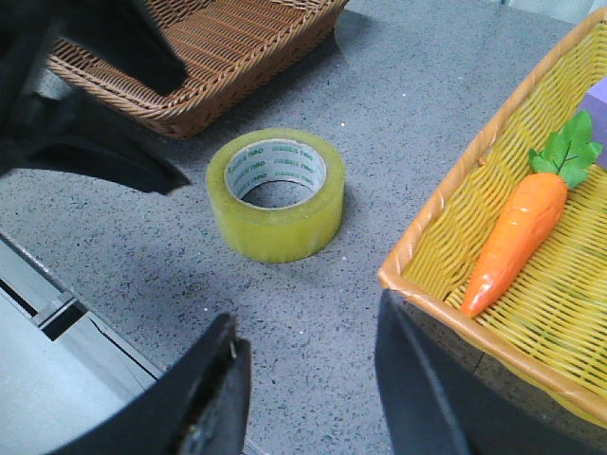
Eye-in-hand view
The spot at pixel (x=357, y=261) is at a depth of 14.6 in.
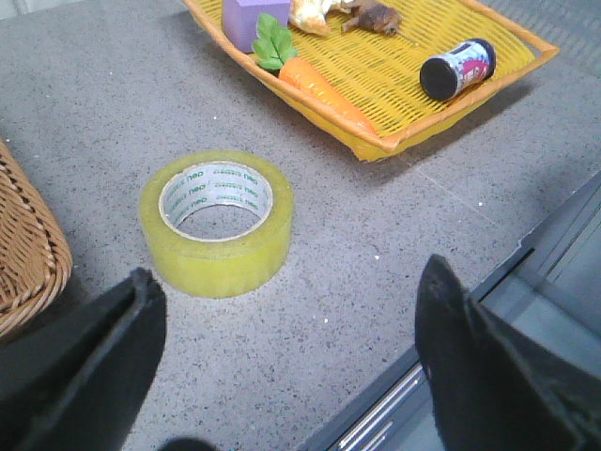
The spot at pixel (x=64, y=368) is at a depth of 2.8 in.
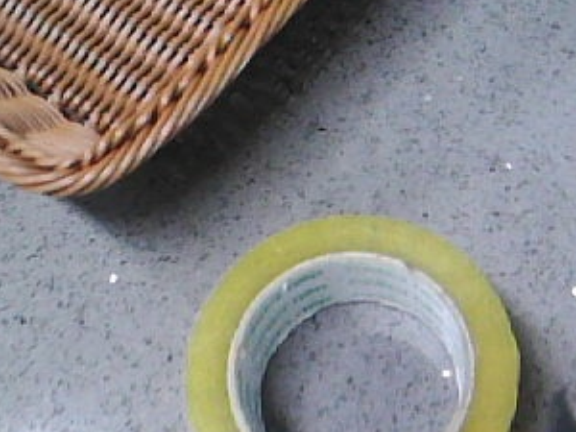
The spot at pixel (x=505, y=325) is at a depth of 12.1 in.
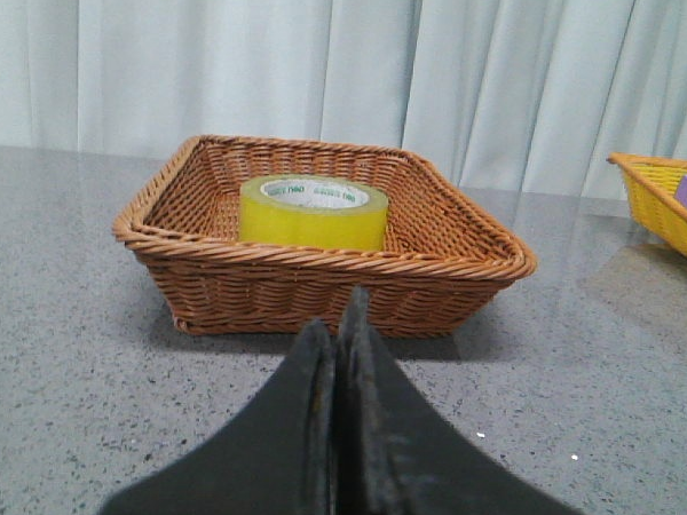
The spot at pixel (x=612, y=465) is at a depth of 10.5 in.
